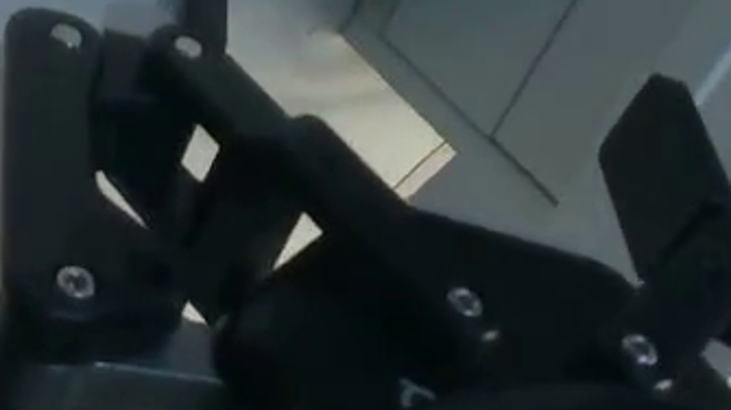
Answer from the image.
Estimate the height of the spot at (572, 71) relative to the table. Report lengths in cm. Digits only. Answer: 11.1
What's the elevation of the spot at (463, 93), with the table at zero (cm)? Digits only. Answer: 7.3
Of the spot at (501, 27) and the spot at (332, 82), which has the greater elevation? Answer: spot at (501, 27)
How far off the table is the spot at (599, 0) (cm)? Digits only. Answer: 10.5
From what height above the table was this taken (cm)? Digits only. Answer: 32.7
